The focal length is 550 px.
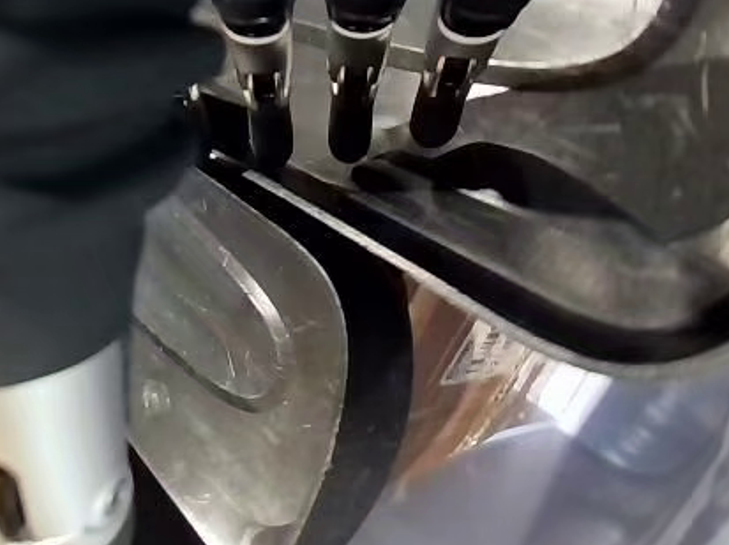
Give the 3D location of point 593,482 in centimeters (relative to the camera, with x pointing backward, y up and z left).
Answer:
(-20.3, -7.2, -7.9)

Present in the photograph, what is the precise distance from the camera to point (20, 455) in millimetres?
65

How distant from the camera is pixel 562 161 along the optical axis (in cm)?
15.9

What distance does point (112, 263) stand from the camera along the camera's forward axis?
0.057 metres

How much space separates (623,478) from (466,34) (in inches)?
6.34

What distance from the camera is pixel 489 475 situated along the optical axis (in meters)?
0.214

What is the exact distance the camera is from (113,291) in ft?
0.196

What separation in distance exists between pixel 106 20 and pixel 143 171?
1.5cm

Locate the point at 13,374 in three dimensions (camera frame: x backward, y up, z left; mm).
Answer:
(-58, -11, 38)

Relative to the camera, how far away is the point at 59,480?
2.75 inches

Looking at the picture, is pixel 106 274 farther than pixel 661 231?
No

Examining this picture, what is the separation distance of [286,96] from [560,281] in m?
0.079

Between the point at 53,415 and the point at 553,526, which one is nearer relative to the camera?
the point at 53,415

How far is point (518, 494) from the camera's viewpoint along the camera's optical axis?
0.698 feet

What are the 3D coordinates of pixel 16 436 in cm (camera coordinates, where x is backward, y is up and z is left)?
(-6.3, -1.9, 4.0)

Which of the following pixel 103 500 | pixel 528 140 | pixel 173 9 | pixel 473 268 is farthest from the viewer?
pixel 528 140

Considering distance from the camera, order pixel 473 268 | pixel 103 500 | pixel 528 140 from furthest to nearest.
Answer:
pixel 528 140
pixel 473 268
pixel 103 500

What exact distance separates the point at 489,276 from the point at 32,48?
97mm

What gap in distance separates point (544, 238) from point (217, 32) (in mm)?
94

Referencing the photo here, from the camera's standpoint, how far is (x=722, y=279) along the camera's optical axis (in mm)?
120

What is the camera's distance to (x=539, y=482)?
0.687 feet

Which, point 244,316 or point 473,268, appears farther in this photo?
point 244,316

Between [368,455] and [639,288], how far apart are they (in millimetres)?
89
